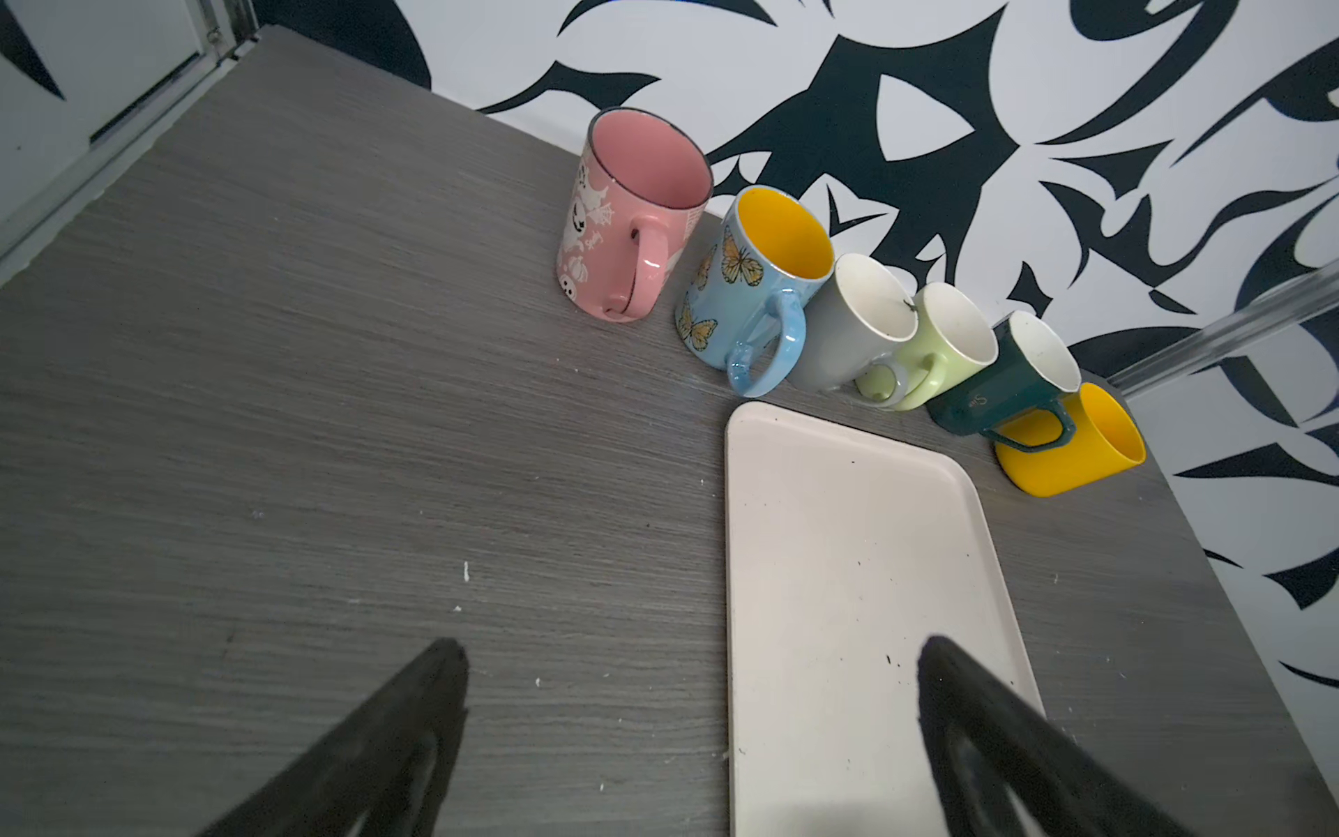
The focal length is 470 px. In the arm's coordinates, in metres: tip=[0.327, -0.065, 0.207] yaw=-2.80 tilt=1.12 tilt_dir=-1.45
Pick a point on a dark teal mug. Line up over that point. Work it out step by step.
Dark teal mug: pixel (1034, 373)
Where the gripper would land: (532, 716)
Gap right in the image ≈ 0.363 m
Gap up in the image ≈ 0.233 m
Image right, in the arm's axes = (cos(yaw), sin(yaw)) = (cos(-2.80), sin(-2.80)) = (-0.942, -0.335)
Image up, in the arm's axes = (-sin(yaw), cos(yaw)) = (0.335, -0.942)
Move = gap right × image right + gap up × image up = 0.363 × (-0.942, -0.335) + 0.233 × (0.335, -0.942) = (-0.264, -0.341) m
New position = tip + move = (0.327, -0.065) + (-0.264, -0.341) = (0.063, -0.406) m
Distance to move = √((-0.264)² + (-0.341)²) = 0.431 m
Lined up already (within 0.02 m)? 0.431 ≥ 0.02, so no
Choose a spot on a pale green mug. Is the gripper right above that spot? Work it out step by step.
Pale green mug: pixel (950, 350)
Where the gripper would land: (532, 716)
Gap right in the image ≈ 0.273 m
Gap up in the image ≈ 0.233 m
Image right, in the arm's axes = (cos(yaw), sin(yaw)) = (cos(-2.80), sin(-2.80)) = (-0.942, -0.335)
Image up, in the arm's axes = (-sin(yaw), cos(yaw)) = (0.335, -0.942)
Move = gap right × image right + gap up × image up = 0.273 × (-0.942, -0.335) + 0.233 × (0.335, -0.942) = (-0.179, -0.311) m
New position = tip + move = (0.327, -0.065) + (-0.179, -0.311) = (0.148, -0.376) m
Distance to move = √((-0.179)² + (-0.311)²) = 0.359 m
Lined up (within 0.02 m)? 0.359 ≥ 0.02, so no
